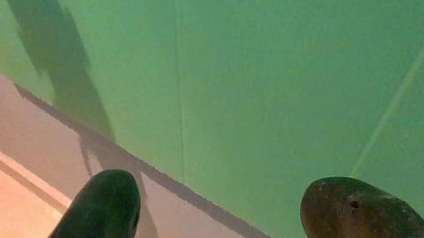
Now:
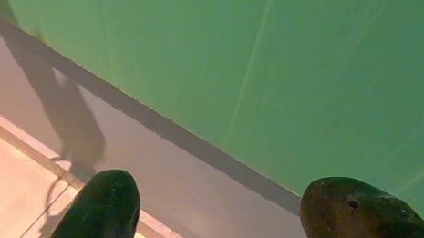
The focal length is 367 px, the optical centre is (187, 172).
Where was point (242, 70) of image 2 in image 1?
hidden
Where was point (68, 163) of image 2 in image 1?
hidden
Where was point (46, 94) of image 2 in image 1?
hidden
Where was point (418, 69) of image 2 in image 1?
out of view
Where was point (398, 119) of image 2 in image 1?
out of view
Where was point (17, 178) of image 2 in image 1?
out of view
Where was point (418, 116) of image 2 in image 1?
out of view
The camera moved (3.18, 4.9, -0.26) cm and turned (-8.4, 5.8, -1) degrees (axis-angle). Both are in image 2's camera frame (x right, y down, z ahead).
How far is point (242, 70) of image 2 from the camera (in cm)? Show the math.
Match in image 1: hidden, so can't triangulate
Depth ~ 22.3 cm
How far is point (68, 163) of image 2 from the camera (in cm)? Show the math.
Match in image 1: hidden, so can't triangulate
Depth ~ 73.9 cm
